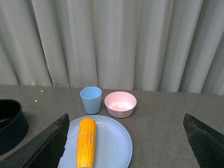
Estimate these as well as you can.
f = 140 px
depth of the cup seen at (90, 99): 477mm
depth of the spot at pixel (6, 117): 486mm
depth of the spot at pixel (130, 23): 522mm
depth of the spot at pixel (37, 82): 697mm
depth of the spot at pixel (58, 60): 608mm
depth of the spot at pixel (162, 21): 505mm
